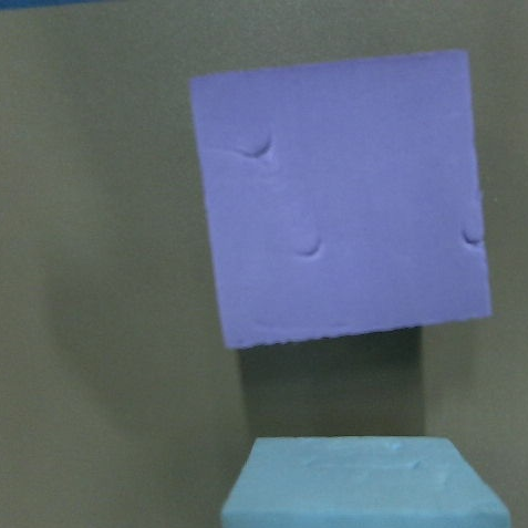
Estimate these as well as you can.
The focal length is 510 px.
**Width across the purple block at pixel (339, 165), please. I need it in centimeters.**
Approx. 6.0 centimeters.

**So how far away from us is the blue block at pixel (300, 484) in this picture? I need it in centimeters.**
Approx. 12.2 centimeters.

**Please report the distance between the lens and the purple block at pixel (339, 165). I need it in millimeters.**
Approx. 112 millimeters.

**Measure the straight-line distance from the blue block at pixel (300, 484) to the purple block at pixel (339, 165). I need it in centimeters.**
Approx. 7.5 centimeters.

